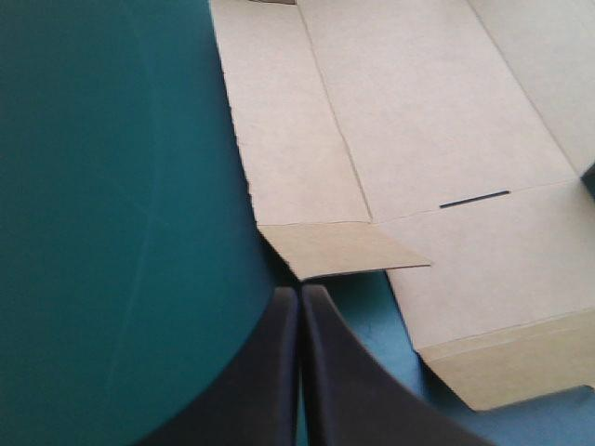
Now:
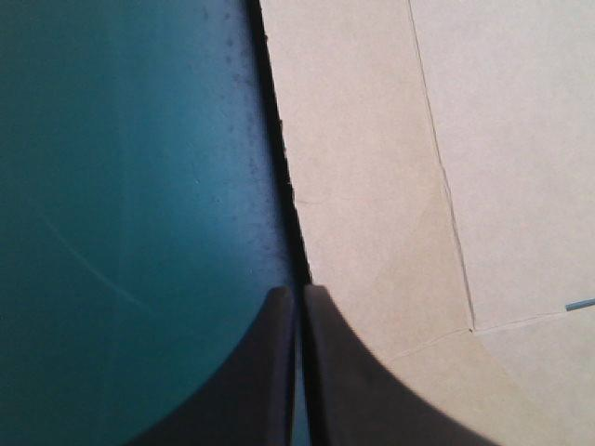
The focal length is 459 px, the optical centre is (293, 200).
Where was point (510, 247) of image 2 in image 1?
[393, 174]
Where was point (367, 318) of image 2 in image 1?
[296, 219]
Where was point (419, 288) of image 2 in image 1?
[331, 201]
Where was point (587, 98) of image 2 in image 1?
[438, 89]
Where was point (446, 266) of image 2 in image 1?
[349, 188]
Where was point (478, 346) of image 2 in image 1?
[375, 233]
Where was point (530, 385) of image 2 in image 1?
[418, 256]
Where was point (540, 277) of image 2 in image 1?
[417, 190]
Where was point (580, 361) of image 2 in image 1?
[457, 240]
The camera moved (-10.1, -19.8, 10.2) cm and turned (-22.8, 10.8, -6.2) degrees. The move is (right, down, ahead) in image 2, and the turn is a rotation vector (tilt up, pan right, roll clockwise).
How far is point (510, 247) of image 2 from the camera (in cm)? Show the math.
Match in image 1: (393, 174)
Lens distortion: small
Without the rotation = (393, 174) rotated by (22.8, -10.8, 6.2) degrees = (323, -14)
Disparity in y = -14 - 247 = -261 px
Pixels from centre = -14 - 200 = -214 px
Depth = (focal length · move down - pixels from centre · move ahead) / disparity = (459 · (-19.8) - (-214) · 10.2) / (-261) = (-9088.2 - (-2182.8)) / (-261) = -6905.4 / (-261) = 26.5 cm
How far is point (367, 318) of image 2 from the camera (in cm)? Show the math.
Match in image 1: (296, 219)
Lens distortion: small
Without the rotation = (296, 219) rotated by (22.8, -10.8, 6.2) degrees = (213, 23)
Disparity in y = 23 - 318 = -295 px
Pixels from centre = 23 - 200 = -177 px
Depth = (focal length · move down - pixels from centre · move ahead) / disparity = (459 · (-19.8) - (-177) · 10.2) / (-295) = (-9088.2 - (-1805.4)) / (-295) = -7282.8 / (-295) = 24.7 cm
